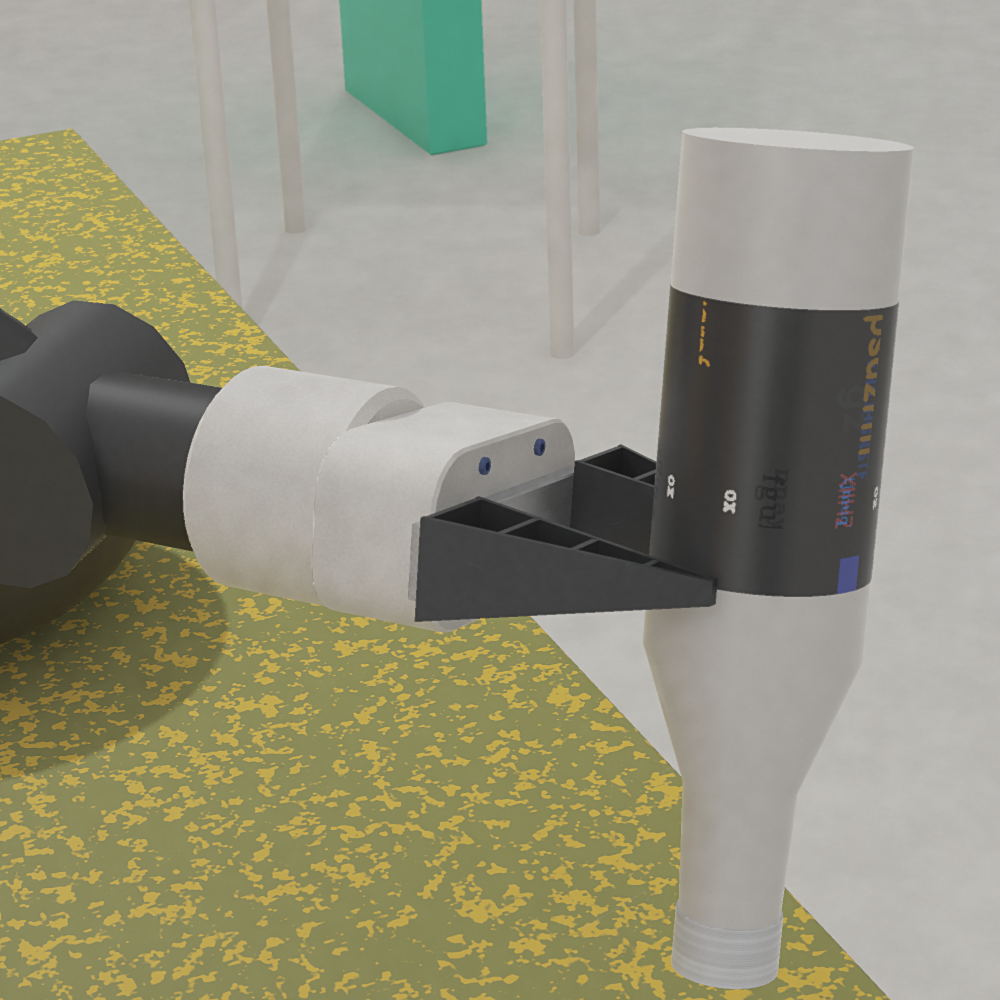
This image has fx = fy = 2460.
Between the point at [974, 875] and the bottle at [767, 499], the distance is 132.9 cm.
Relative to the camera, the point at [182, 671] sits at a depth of 96.0 cm.
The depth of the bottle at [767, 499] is 63.0 cm.
